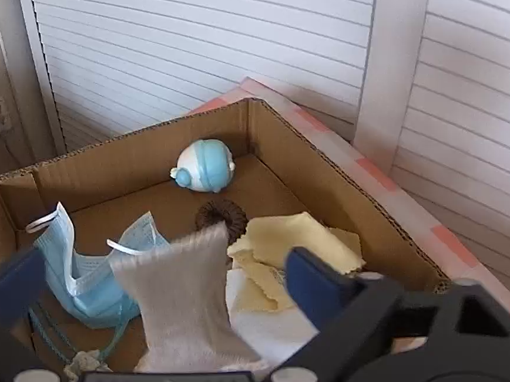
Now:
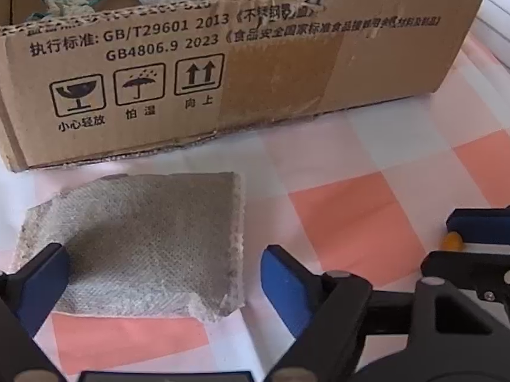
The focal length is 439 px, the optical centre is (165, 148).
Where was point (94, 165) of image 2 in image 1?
out of view
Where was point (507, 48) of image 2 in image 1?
[485, 212]
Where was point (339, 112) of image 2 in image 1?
out of view
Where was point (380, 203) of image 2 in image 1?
out of view
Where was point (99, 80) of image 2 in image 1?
out of view
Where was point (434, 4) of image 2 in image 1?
hidden
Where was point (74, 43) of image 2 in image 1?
out of view
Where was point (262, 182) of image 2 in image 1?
out of view
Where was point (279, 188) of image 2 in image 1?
out of view
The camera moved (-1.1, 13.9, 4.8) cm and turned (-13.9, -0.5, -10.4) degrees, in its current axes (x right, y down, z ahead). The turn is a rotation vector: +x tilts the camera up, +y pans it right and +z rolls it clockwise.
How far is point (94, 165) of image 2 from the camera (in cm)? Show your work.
In image 1: out of view, so can't triangulate
Estimated depth ≈ 20.0 cm
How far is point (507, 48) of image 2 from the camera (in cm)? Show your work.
In image 1: (485, 212)
Lens distortion: too large to triangulate
Estimated depth ≈ 33.1 cm
